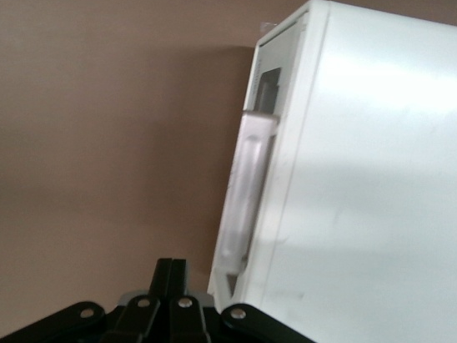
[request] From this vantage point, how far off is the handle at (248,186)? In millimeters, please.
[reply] 251 mm
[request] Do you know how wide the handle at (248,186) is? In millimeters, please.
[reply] 26 mm
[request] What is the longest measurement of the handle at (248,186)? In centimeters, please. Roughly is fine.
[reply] 13 cm
